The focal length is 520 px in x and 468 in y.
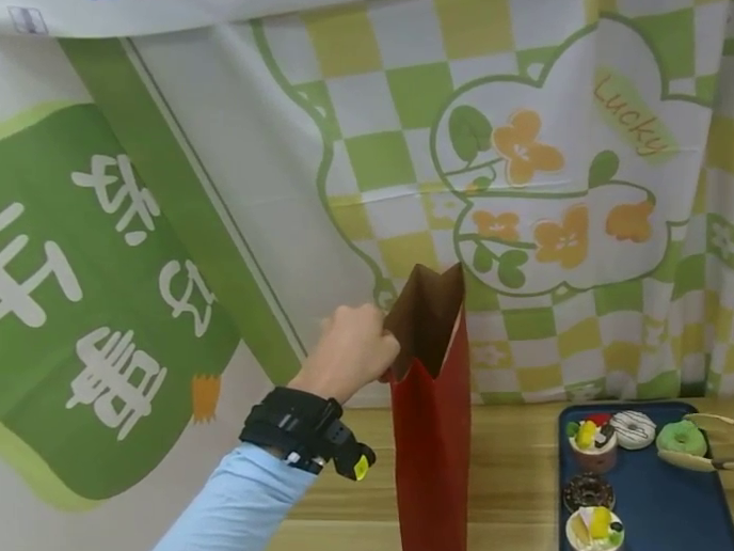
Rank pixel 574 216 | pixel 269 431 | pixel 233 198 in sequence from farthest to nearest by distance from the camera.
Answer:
1. pixel 233 198
2. pixel 574 216
3. pixel 269 431

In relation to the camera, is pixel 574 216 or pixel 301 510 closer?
pixel 574 216

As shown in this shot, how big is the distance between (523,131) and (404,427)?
0.370 m

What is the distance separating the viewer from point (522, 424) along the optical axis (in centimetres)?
83.4

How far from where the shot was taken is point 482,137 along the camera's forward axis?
1.929 ft

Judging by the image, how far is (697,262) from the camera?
0.682 metres

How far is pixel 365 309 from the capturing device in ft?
1.611

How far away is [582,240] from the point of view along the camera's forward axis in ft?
2.032

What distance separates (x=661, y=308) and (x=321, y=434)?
20.27 inches

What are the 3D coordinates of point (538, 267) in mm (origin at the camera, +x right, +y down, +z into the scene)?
(218, -12, 650)

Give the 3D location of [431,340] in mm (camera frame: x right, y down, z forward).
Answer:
(82, 94, 685)

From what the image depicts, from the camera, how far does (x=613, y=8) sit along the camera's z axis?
0.501 m

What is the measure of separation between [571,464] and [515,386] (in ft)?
0.554

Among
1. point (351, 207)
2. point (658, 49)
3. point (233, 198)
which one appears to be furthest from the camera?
point (233, 198)

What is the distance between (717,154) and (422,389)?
1.523 feet

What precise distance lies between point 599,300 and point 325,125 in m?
0.443

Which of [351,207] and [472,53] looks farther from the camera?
[351,207]

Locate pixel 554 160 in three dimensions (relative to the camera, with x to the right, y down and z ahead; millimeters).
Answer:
(207, -144, 566)

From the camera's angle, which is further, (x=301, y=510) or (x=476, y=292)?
(x=301, y=510)

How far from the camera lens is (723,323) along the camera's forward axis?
653 millimetres

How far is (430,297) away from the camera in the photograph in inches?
25.87

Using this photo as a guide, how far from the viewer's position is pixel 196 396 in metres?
0.767

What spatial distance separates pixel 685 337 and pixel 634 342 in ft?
0.369
